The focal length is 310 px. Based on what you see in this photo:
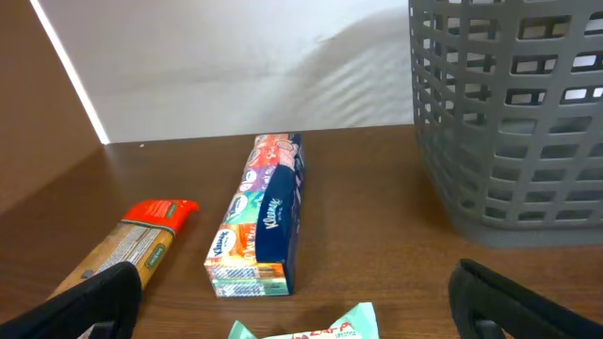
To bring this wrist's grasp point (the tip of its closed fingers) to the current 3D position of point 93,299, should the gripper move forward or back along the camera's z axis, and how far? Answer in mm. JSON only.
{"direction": "back", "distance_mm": 25}

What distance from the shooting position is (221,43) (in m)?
0.56

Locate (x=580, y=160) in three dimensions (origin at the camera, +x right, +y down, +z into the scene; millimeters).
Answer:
(224, -8, 243)

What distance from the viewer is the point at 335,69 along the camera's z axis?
0.56 meters

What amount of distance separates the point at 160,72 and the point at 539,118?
605mm

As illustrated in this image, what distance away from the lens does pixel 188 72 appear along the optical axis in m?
0.59

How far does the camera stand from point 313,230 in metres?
0.37

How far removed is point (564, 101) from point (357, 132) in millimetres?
375

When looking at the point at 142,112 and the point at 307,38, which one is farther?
the point at 142,112

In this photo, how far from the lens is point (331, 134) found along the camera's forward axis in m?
0.60

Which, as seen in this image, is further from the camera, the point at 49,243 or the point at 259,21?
the point at 259,21

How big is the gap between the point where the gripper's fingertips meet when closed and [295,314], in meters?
0.20

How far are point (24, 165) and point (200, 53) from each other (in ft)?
1.18

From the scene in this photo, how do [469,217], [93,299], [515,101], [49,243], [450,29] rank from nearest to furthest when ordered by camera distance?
1. [93,299]
2. [515,101]
3. [450,29]
4. [469,217]
5. [49,243]

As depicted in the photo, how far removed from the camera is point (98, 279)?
7.6 centimetres

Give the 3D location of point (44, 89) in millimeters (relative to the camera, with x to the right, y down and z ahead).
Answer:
(-473, -148, 557)

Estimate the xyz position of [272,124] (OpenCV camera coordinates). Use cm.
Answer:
(-6.0, -9.4, 62.9)

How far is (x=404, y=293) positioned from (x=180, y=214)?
0.27m

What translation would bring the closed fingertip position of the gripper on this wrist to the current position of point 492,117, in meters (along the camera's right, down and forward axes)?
(0.155, -0.077, 0.150)

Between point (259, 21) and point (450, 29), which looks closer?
point (450, 29)

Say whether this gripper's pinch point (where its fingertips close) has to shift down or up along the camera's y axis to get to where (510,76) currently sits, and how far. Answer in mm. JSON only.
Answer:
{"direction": "up", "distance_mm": 102}

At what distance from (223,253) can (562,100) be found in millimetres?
299

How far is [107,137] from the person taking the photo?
682 mm

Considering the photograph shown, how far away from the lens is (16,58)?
0.51m

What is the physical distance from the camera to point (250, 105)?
0.61 metres

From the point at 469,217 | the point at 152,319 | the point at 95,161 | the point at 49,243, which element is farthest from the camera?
the point at 95,161

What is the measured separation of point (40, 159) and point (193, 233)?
385mm
